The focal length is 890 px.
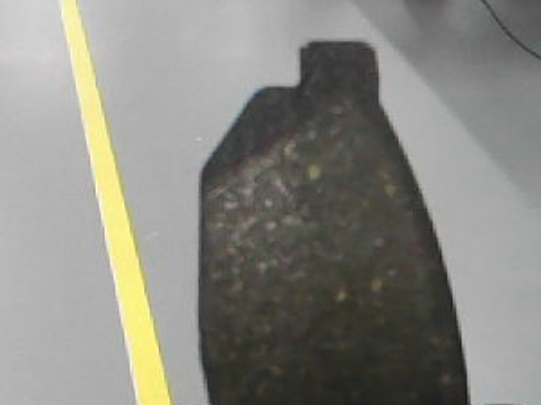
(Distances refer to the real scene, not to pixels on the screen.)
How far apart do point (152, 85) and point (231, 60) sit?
0.306 meters

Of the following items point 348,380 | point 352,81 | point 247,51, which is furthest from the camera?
point 247,51

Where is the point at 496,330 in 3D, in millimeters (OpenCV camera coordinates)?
(446, 253, 1716)

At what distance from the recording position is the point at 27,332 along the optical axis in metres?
1.655

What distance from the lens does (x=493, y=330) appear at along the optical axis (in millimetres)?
1715

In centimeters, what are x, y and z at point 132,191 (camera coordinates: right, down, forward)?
(-31.6, -2.3, 208.5)

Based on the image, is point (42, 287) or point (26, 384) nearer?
point (26, 384)

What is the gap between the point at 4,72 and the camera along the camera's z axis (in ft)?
8.574

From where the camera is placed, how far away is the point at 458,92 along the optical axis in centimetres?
269.2

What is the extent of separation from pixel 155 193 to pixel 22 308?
1.577 feet

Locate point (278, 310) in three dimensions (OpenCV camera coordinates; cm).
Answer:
(0.1, 1.4, 11.5)

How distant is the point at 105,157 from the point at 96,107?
0.921 ft

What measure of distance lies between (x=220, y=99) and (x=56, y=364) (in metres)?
1.136

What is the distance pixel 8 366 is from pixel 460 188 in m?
1.160

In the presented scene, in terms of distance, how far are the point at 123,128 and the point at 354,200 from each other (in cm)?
227.6

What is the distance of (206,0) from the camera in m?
3.242

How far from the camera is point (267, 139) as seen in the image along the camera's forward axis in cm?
13.3

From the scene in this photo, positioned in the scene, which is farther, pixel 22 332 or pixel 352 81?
pixel 22 332

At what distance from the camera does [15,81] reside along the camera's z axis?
256.9cm

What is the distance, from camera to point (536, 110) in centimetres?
261.5

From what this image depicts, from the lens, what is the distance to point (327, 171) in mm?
126

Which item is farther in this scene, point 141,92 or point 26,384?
point 141,92

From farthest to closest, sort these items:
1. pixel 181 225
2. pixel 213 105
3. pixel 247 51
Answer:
pixel 247 51 → pixel 213 105 → pixel 181 225
